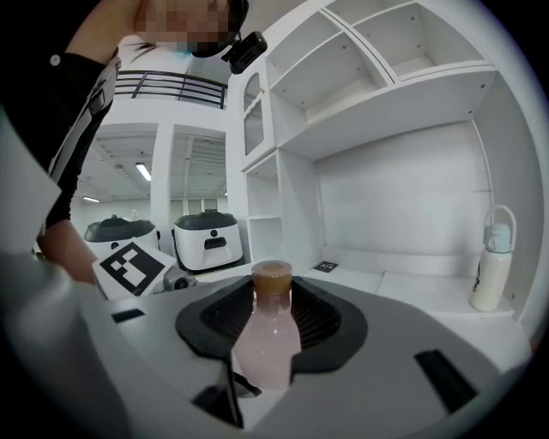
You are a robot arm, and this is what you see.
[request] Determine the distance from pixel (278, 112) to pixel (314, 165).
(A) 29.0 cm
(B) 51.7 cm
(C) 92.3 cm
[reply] (A) 29.0 cm
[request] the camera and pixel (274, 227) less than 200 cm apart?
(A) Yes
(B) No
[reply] (A) Yes
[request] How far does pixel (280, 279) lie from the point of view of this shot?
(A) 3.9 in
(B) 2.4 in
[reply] (A) 3.9 in
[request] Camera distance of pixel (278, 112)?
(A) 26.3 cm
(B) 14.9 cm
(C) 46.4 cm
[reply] (C) 46.4 cm
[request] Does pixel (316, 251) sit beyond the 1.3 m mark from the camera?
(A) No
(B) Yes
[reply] (A) No
